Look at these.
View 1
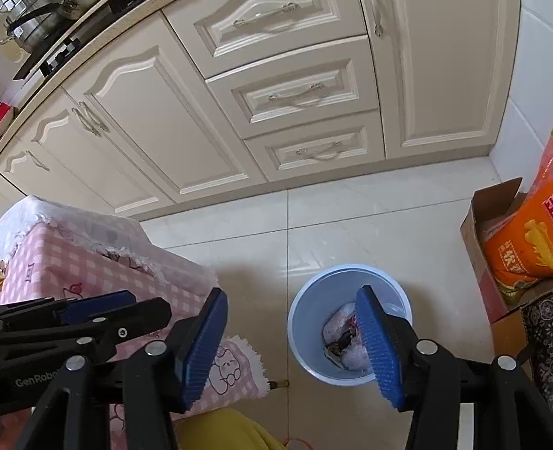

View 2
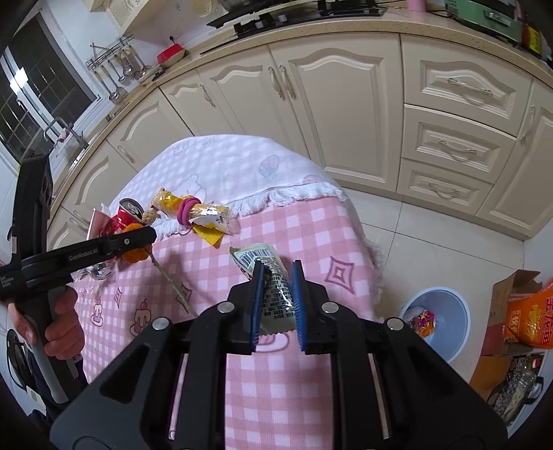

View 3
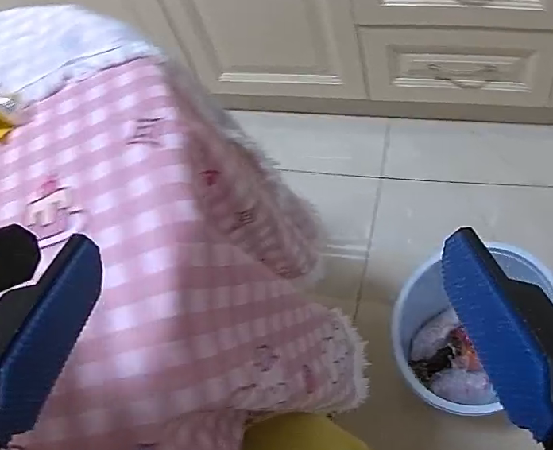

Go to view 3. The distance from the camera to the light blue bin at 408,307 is 0.700m.
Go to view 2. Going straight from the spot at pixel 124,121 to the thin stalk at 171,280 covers 1.118m.
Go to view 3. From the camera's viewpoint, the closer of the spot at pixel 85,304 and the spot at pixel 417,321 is the spot at pixel 85,304.
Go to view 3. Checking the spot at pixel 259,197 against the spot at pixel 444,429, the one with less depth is the spot at pixel 259,197.
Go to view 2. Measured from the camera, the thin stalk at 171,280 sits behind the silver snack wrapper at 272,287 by 0.093m.
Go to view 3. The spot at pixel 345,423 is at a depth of 0.843m.
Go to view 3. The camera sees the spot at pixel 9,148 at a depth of 0.315m.
